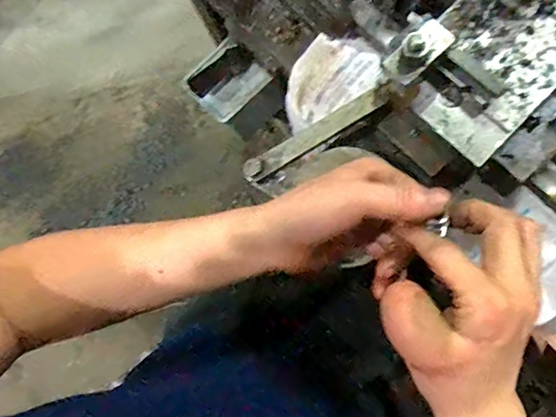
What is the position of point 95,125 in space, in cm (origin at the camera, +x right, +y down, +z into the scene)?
(-48.8, -23.3, 148.7)

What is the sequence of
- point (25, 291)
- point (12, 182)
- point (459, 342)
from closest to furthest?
1. point (459, 342)
2. point (25, 291)
3. point (12, 182)

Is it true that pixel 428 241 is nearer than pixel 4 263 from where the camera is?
Yes

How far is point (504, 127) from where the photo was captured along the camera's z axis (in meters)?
0.378

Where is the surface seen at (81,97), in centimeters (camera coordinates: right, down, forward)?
(-53.4, -31.4, 151.7)

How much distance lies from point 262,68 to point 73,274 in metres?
0.423

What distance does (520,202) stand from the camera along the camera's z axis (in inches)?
20.42

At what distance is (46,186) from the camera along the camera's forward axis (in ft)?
4.822

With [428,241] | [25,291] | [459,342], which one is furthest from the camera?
[25,291]

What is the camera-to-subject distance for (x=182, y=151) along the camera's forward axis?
1438 mm

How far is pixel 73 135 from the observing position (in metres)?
1.489

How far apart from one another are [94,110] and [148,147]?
18.6 cm

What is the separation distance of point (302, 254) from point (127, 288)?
0.391 feet

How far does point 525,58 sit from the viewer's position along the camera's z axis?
386 mm

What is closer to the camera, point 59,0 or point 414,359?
point 414,359

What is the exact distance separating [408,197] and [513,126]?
16.0 centimetres

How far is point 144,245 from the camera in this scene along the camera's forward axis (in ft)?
1.149

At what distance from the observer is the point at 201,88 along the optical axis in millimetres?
685

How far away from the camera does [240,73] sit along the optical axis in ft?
2.287

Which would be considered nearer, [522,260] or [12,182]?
[522,260]

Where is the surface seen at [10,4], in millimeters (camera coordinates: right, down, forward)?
(-710, -557, 1489)

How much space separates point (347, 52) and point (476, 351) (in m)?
0.429

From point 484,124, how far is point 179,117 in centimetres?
120.5
